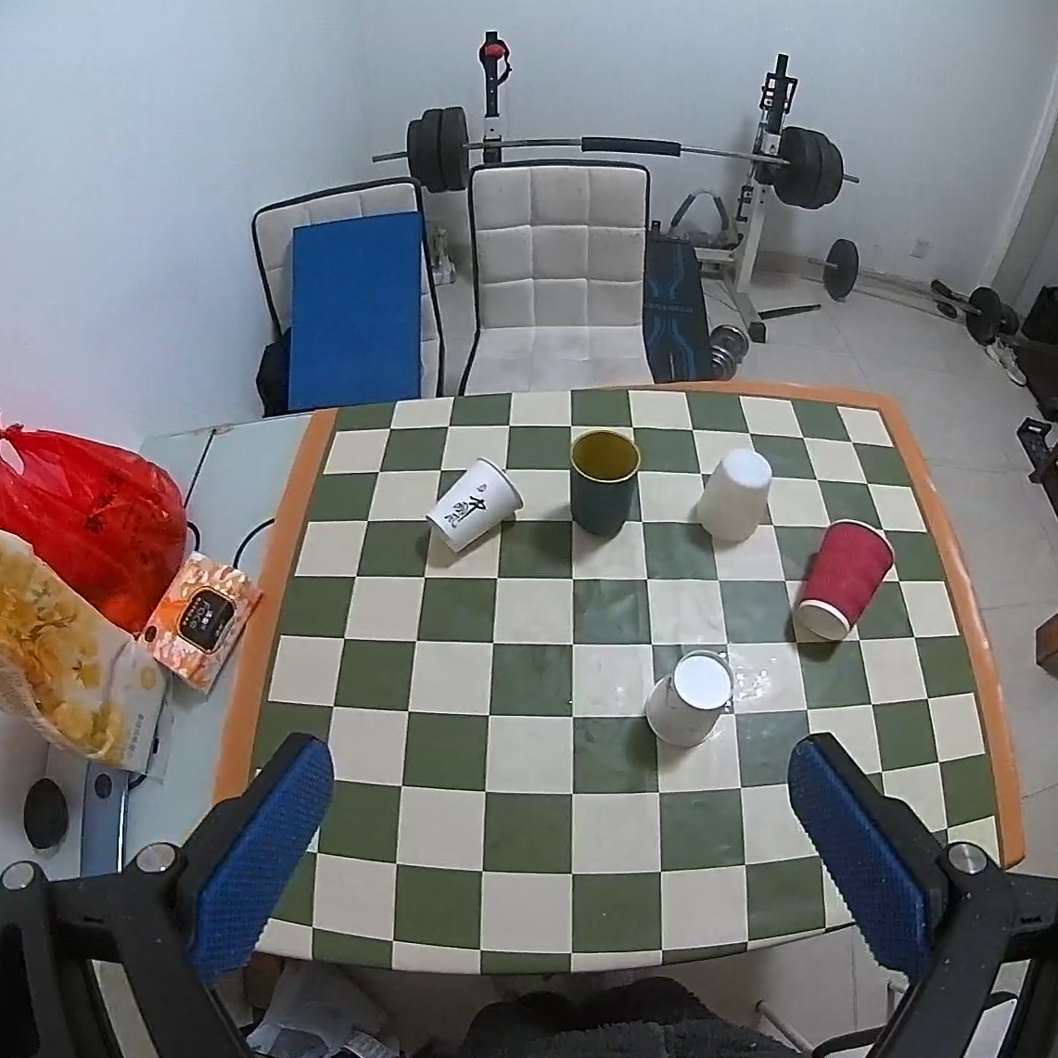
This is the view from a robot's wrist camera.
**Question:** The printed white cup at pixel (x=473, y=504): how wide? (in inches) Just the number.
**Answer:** 2.3

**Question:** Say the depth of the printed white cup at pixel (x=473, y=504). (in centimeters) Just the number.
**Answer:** 55.3

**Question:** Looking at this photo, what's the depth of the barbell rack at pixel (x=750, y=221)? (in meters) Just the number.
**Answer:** 1.881

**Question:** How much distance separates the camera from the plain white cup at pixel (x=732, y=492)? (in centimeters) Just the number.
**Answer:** 54.5

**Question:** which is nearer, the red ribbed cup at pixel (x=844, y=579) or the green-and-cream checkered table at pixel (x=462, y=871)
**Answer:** green-and-cream checkered table

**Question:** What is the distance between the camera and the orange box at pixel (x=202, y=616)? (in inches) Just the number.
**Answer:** 19.3

